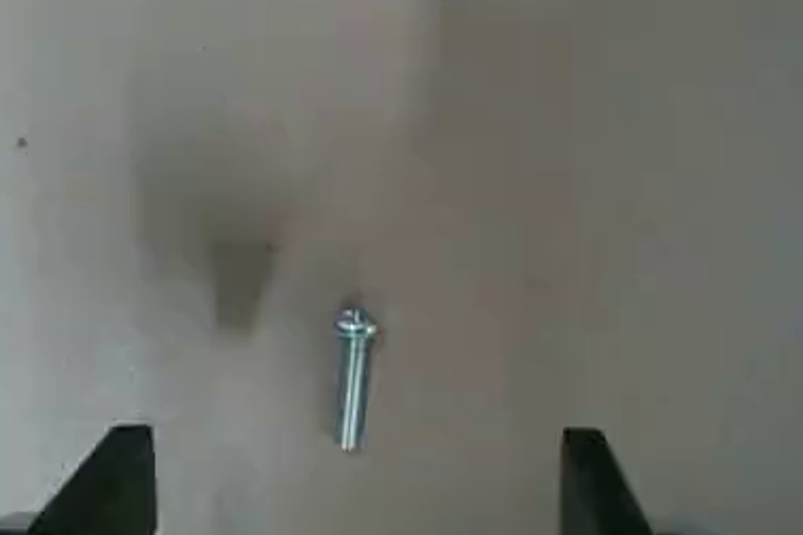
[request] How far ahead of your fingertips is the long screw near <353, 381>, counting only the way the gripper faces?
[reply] Something like 0.030 m.
